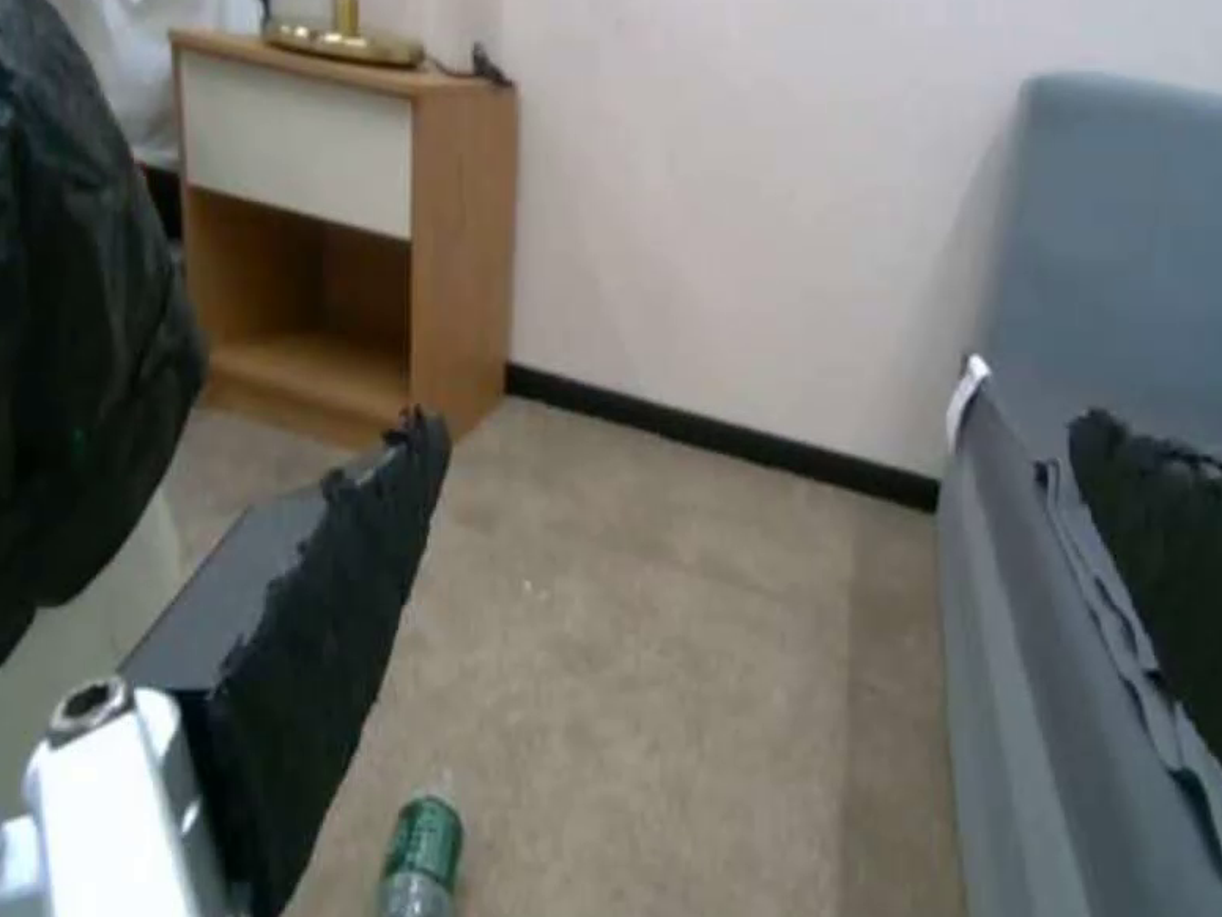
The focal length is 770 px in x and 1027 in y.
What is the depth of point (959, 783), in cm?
72.1
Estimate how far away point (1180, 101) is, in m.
1.018
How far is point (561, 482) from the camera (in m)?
1.243
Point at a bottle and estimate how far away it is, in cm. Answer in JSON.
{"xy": [413, 859], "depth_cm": 59.6}
